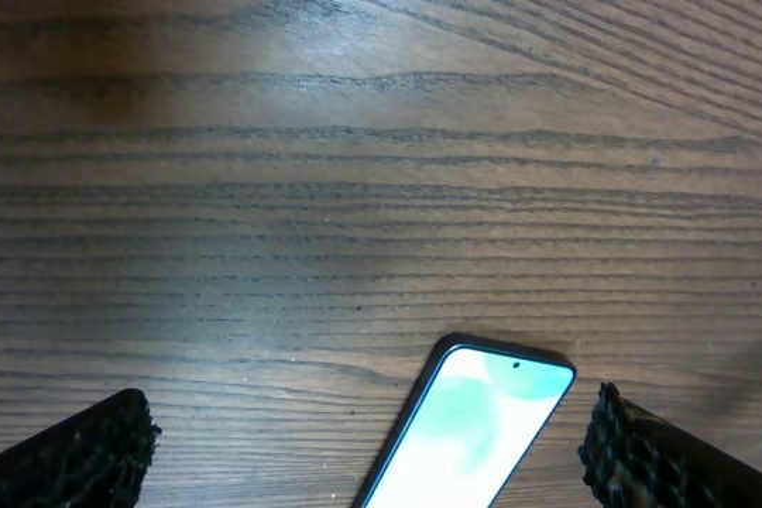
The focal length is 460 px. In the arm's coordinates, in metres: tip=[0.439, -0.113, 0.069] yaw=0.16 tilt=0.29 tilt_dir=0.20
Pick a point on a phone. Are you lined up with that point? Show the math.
Phone: at (493, 385)
Spot straight below the gripper: (313, 260)
Gap right in the image: about 0.076 m
Gap up in the image: about -0.069 m
Image right, in the arm's axes = (cos(yaw), sin(yaw)) = (cos(0.16), sin(0.16)) = (0.987, 0.159)
Image up, in the arm's axes = (-sin(yaw), cos(yaw)) = (-0.159, 0.987)
Move = gap right * image right + gap up * image up = 0.076 * (0.987, 0.159) + (-0.069) * (-0.159, 0.987) = (0.086, -0.056) m
New position = tip + move = (0.439, -0.113) + (0.086, -0.056) = (0.525, -0.169) m
Length of the move = sqrt(0.086^2 + (-0.056)^2) = 0.103 m
Lined up (within 0.02 m)? 0.103 >= 0.02, so no
